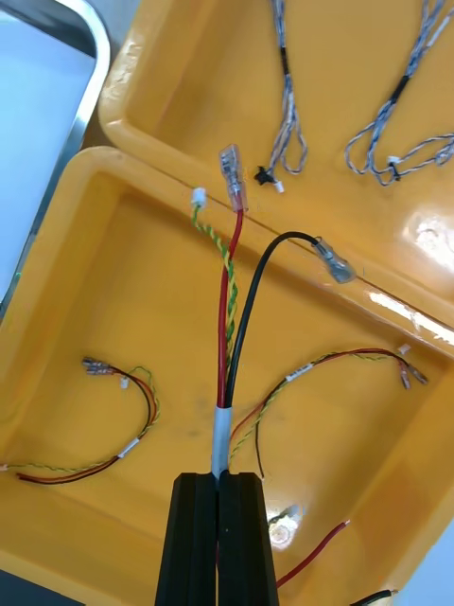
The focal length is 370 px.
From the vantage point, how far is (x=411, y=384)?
12.31 inches

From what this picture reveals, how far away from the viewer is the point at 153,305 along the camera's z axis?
0.986 feet

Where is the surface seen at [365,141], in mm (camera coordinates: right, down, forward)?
(109, -120, 277)

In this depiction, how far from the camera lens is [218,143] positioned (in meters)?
0.28

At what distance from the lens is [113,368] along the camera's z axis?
1.010 feet

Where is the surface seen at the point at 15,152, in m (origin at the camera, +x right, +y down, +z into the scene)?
(-0.153, -0.113, 0.278)

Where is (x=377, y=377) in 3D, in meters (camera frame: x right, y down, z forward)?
(0.133, 0.063, 0.312)

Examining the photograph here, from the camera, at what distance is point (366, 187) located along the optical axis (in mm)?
284

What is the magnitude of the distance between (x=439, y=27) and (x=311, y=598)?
475mm

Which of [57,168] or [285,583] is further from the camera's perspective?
[285,583]

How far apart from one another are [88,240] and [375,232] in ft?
0.72

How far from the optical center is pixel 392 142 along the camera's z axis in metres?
0.28

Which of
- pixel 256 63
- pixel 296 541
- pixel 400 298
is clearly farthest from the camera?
pixel 296 541

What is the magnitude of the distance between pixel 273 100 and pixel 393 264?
15.6 cm

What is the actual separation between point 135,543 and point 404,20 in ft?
1.54

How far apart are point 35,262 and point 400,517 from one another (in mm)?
324

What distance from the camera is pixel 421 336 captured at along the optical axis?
0.786 ft

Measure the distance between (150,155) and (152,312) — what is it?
0.414 ft

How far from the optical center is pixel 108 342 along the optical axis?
1.005 feet

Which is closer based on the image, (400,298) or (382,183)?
(400,298)

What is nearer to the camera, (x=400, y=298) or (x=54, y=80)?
(x=400, y=298)

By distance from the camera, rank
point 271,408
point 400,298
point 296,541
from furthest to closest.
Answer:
point 296,541 → point 271,408 → point 400,298

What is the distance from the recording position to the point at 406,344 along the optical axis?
0.30 m
